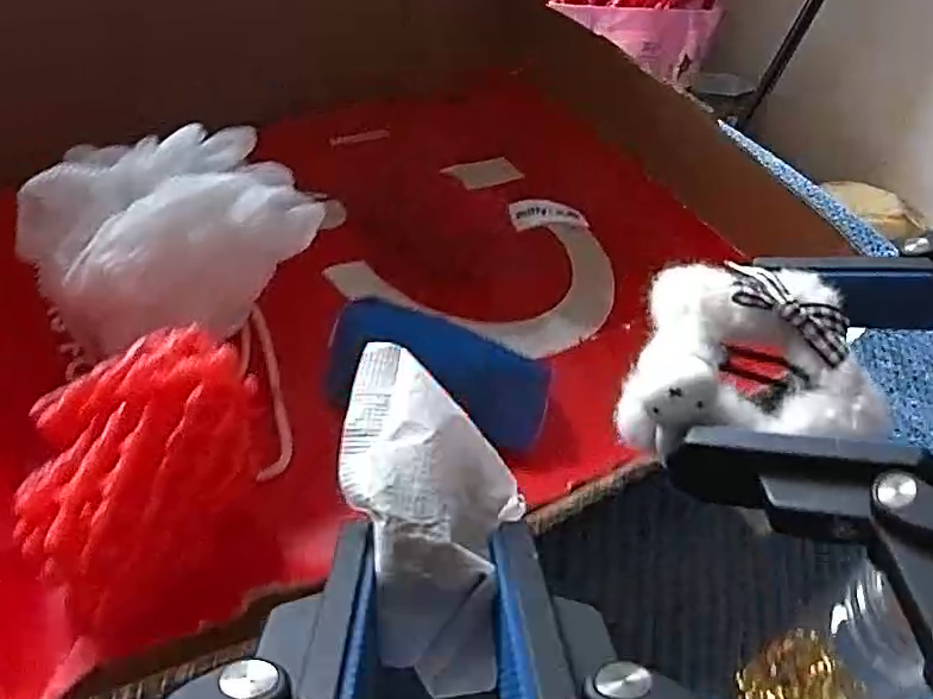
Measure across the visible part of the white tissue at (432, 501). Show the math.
Physical span ~ 6.2 cm
Opposite edges: (396, 344), (477, 692)
Apparent span = sqrt((477 - 396)**2 + (692 - 344)**2) = 357 px
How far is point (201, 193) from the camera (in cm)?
21.0
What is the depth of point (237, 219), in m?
0.215
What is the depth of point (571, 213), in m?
0.308
